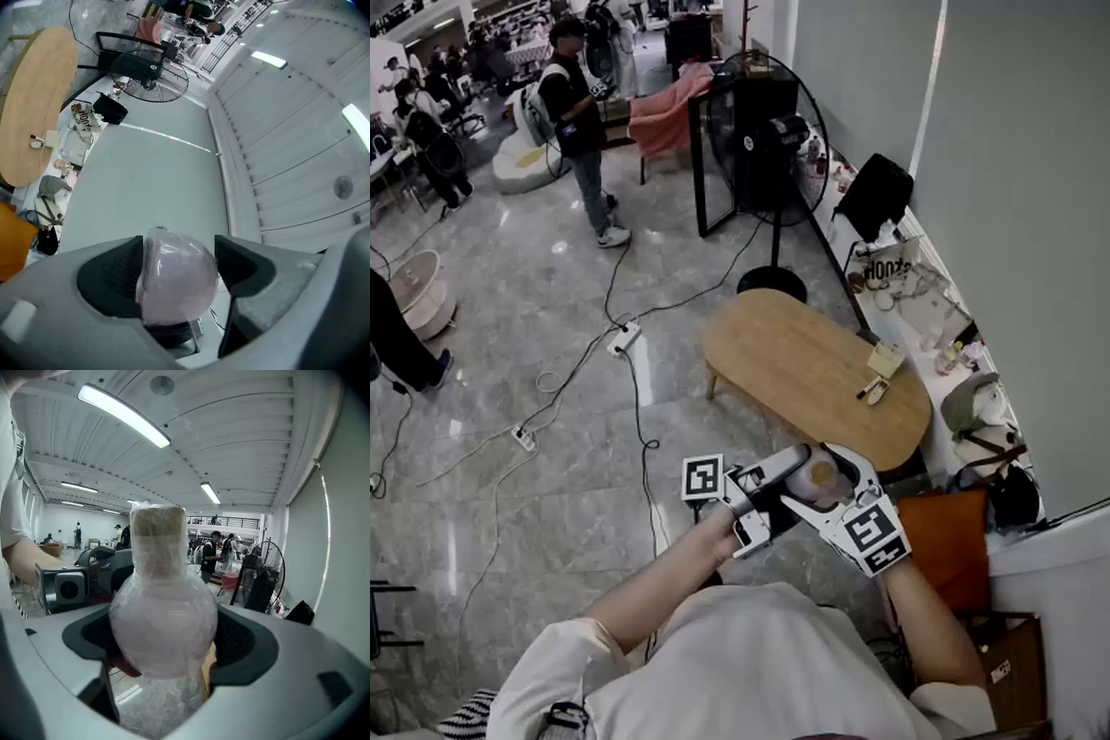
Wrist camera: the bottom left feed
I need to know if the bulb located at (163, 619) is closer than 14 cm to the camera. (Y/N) Y.
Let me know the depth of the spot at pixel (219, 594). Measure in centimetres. 319.4
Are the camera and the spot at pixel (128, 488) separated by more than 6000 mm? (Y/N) N.
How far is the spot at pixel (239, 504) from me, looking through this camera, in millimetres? 3873
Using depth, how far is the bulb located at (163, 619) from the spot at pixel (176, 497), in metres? 4.598
